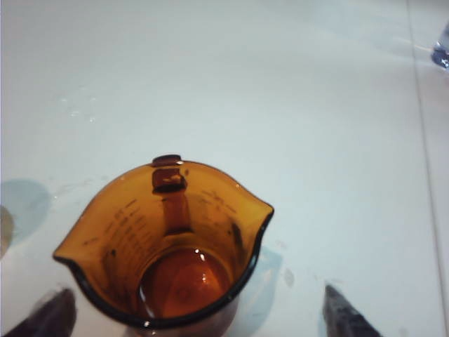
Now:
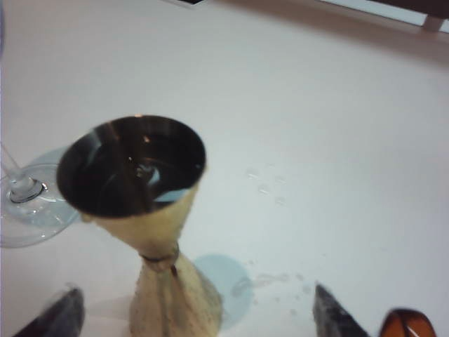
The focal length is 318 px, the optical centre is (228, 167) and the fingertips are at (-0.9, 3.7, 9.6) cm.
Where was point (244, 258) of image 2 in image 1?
[43, 177]
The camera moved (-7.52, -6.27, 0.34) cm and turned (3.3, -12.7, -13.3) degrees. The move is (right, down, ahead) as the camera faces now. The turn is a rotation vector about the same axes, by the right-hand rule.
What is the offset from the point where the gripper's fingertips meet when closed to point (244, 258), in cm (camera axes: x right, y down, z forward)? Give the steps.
Match in image 1: (43, 177)
Lens distortion: small
Without the rotation = (43, 177) rotated by (-3.3, 12.7, 13.3) degrees = (128, 162)
Shift in x = 128 - 244 = -116 px
Pixels from centre = 128 - 228 = -100 px
Depth = (focal length * move right - pixels from centre * move ahead) / shift = (318 * (-7.52) - (-100) * 0.34) / (-116) = (-2391.36 - (-34)) / (-116) = -2357.36 / (-116) = 20.3 cm
Right of the camera = (x - centre x) * depth / focal length = (244 - 228) * 20.3 / 318 = 1.0 cm
Down from the camera = (y - centre y) * depth / focal length = (258 - 167) * 20.3 / 318 = 5.8 cm
Offset = (right, down, depth) - fingertips = (1.0, 5.8, 20.3) - (-0.9, 3.7, 9.6) = (1.9, 2.1, 10.7) cm
Would closing now pinch that exact spot? no
